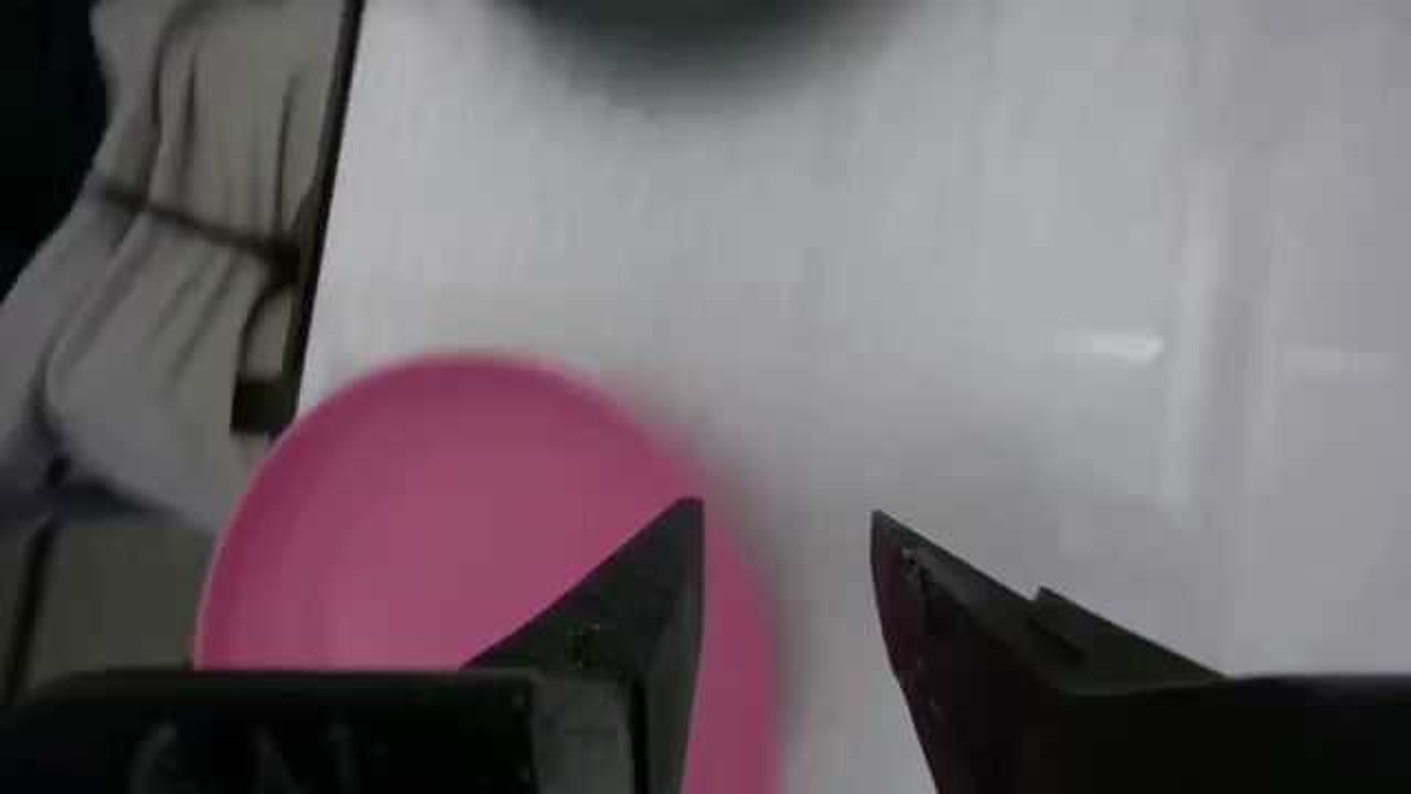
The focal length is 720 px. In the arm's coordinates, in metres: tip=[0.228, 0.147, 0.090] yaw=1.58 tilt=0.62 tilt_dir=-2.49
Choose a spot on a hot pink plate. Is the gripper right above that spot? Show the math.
Hot pink plate: at (475, 554)
Spot straight below the gripper: (885, 507)
Offset right in the picture ≈ -0.139 m
Offset up in the picture ≈ -0.019 m
Picture right, in the arm's axes = (cos(yaw), sin(yaw)) = (cos(1.58), sin(1.58)) = (-0.009, 1.000)
Picture up, in the arm's axes = (-sin(yaw), cos(yaw)) = (-1.000, -0.009)
Move = offset right · picture right + offset up · picture up = -0.139 · (-0.009, 1.000) + (-0.019) · (-1.000, -0.009) = (0.020, -0.139) m
New position = tip + move = (0.228, 0.147) + (0.020, -0.139) = (0.248, 0.008) m
Distance to move = √(0.020² + (-0.139)²) = 0.140 m
Lined up (within 0.02 m)? 0.140 ≥ 0.02, so no
